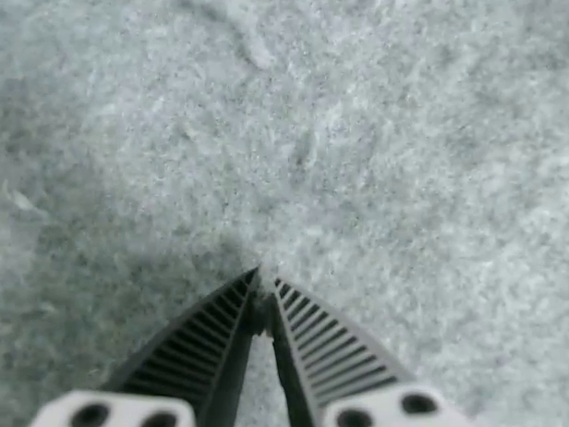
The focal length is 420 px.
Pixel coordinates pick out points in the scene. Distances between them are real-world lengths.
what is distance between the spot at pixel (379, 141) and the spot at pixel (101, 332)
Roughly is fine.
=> 11cm
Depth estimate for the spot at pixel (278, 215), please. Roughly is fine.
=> 14cm
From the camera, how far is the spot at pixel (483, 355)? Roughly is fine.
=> 13cm
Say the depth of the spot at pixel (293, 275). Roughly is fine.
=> 14cm
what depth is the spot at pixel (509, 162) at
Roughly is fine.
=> 14cm
